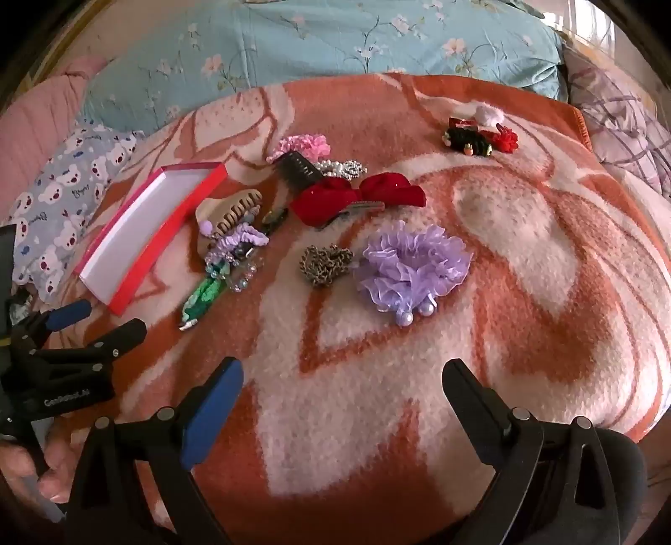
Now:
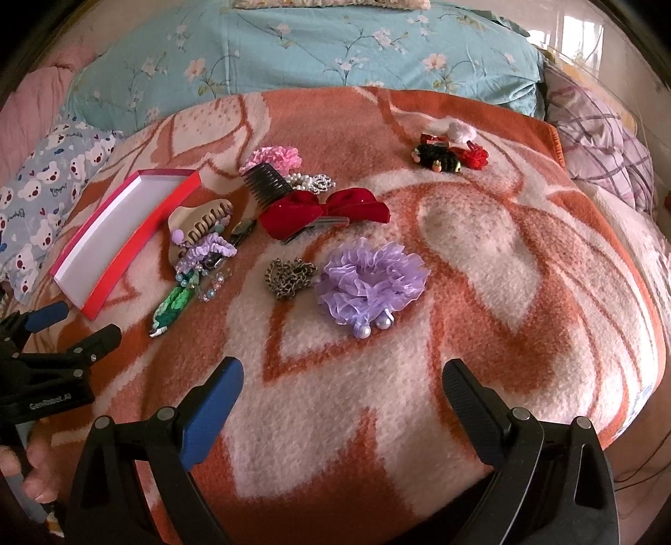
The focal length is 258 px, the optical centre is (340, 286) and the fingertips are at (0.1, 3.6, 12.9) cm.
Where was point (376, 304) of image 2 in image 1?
[419, 289]
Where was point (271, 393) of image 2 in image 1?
[308, 386]
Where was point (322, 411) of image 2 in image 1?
[362, 404]
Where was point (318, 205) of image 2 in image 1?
[351, 190]
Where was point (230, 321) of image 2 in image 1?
[264, 311]
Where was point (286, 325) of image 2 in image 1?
[323, 314]
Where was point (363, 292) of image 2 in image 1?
[406, 277]
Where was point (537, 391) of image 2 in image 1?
[580, 381]
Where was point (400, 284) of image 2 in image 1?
[444, 267]
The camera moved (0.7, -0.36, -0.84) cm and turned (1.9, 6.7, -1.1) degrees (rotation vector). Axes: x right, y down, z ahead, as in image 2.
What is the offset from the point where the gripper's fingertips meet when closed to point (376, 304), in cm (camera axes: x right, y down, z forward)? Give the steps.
In image 1: (419, 289)
Lens distortion: too large to triangulate
Depth ≈ 16.2 cm
Right of the camera = (x − centre x) × depth / focal length = (376 − 340) × 16.2 / 258 = 2.3 cm
Down from the camera = (y − centre y) × depth / focal length = (304 − 286) × 16.2 / 258 = 1.1 cm
Offset = (right, down, depth) − fingertips = (2.3, 1.1, 16.2) − (0.1, 3.6, 12.9) = (2.2, -2.5, 3.3) cm
Between the fingers? no
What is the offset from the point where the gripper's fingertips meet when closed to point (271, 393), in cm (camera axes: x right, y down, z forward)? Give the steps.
In image 1: (308, 386)
Lens distortion: small
Corrected for the turn = (308, 386) rotated by (-1.9, -6.7, 1.1) degrees = (274, 397)
Shift in y = 397 − 393 = 4 px, too small to triangulate
Depth ≈ 16.0 cm
Right of the camera ≈ -4.7 cm
Down from the camera ≈ 7.3 cm
Offset = (right, down, depth) − fingertips = (-4.7, 7.3, 16.0) − (0.1, 3.6, 12.9) = (-4.8, 3.7, 3.1) cm
Between the fingers? no
